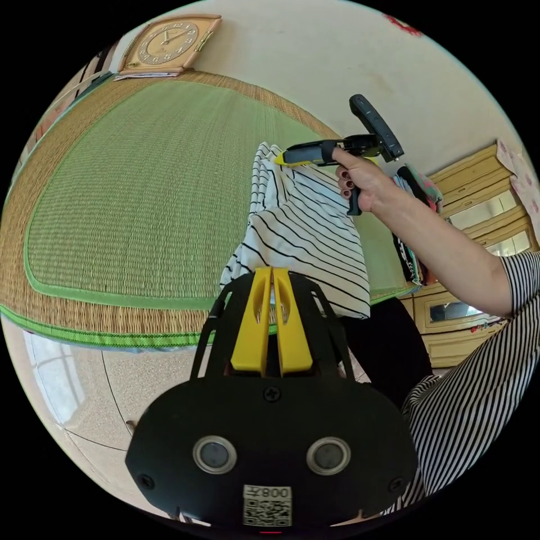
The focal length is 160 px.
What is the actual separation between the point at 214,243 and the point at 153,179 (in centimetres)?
14.1

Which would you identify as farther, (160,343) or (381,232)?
(381,232)

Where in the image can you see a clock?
(166, 45)

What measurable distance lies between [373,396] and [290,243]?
0.204 m

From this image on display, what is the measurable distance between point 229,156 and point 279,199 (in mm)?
140

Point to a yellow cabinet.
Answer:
(483, 190)

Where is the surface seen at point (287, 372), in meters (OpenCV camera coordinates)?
(0.007, 0.042, 0.061)

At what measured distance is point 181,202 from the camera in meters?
0.185

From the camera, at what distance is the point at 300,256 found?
0.225m

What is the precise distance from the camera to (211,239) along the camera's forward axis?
0.193m

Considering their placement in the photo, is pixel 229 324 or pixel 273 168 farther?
pixel 273 168

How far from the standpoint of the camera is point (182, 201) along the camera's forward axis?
0.185 meters

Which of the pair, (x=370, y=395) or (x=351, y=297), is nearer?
(x=370, y=395)

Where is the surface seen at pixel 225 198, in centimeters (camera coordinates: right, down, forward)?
(-7.0, -11.6, 22.0)

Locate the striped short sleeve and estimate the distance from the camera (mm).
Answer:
[306, 227], 256 mm

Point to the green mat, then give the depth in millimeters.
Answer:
(140, 197), 153 millimeters

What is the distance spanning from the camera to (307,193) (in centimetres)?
29.4

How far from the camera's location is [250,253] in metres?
0.179

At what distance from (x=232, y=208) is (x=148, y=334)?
0.201 metres

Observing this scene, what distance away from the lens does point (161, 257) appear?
0.516 ft

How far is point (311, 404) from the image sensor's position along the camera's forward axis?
0.043m
